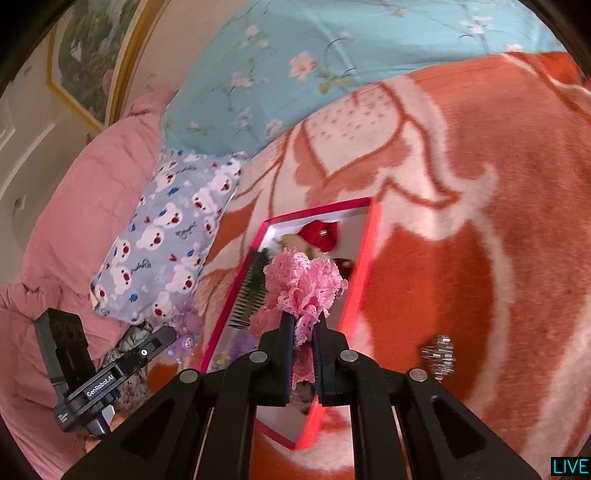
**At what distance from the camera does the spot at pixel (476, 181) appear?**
about 0.199m

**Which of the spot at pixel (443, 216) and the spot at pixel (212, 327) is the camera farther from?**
the spot at pixel (212, 327)

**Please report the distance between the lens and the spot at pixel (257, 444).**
about 0.190m

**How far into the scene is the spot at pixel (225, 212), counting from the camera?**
about 0.602m

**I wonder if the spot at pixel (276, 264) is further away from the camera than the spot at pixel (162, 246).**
nope

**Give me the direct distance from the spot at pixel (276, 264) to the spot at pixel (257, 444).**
about 0.224m

